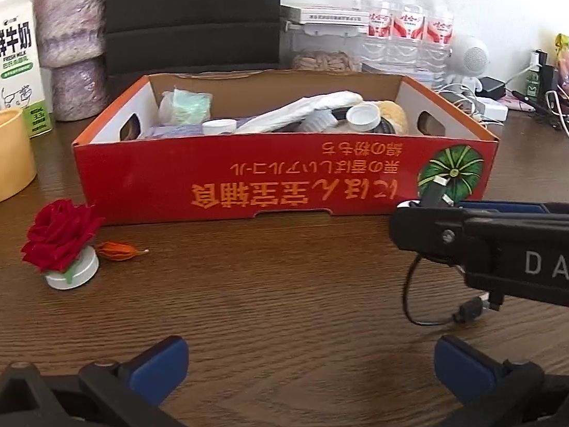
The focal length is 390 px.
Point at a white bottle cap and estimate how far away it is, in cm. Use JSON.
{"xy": [364, 116], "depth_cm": 33.0}
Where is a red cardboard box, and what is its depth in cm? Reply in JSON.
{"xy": [240, 174], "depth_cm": 26.8}
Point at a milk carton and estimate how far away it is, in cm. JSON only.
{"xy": [22, 85], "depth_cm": 39.9}
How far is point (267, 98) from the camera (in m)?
0.454
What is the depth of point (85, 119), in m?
0.502
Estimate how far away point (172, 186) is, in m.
0.265
